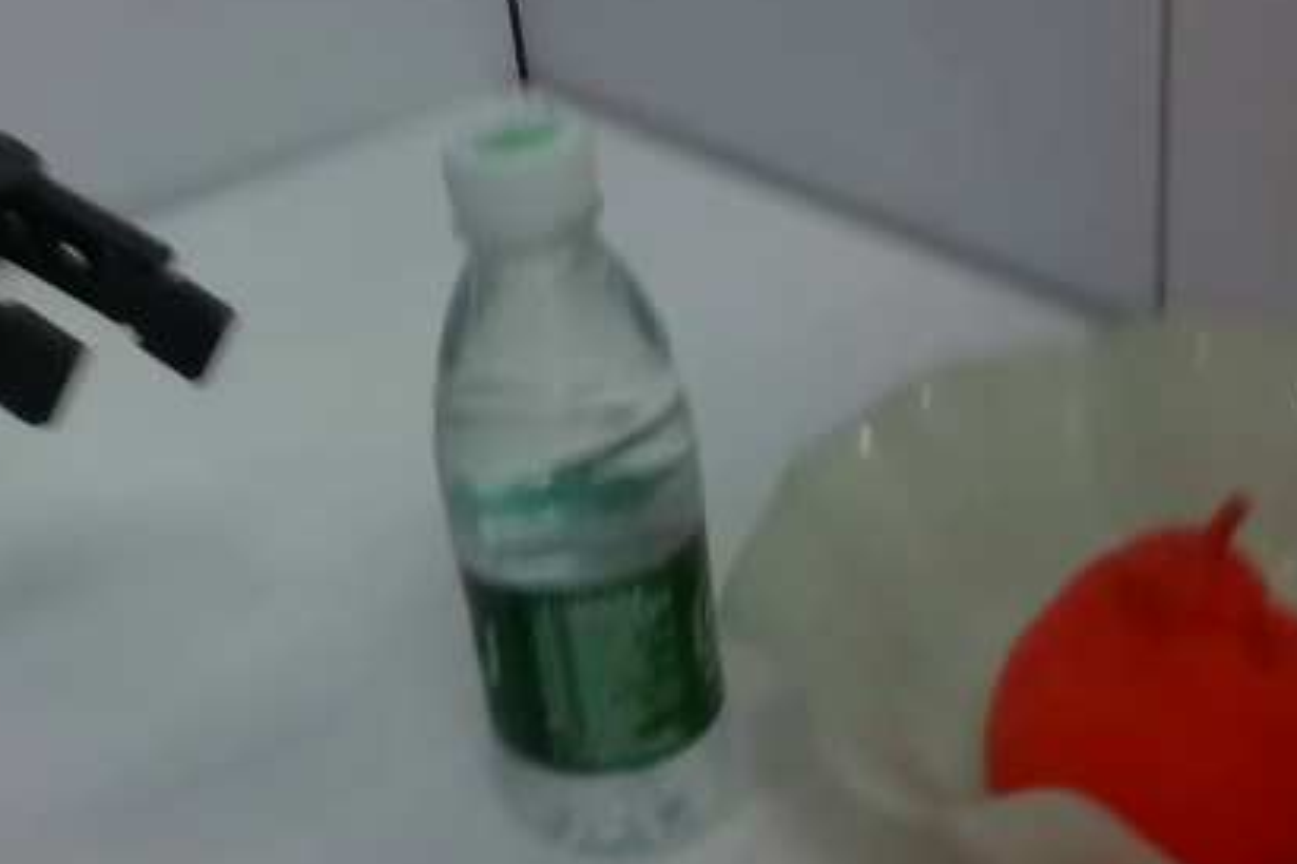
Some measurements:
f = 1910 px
**What's the actual width across the bottle near (564, 432), in centimeters?**
approx. 5.7 centimeters

**So how far away from us is the fruit plate in this picture, in centimeters?**
approx. 50.4 centimeters

**Report the point-to-point distance between the bottle near (564, 432) and the fruit plate near (896, 568). Give it in centimeters.**
approx. 13.2 centimeters

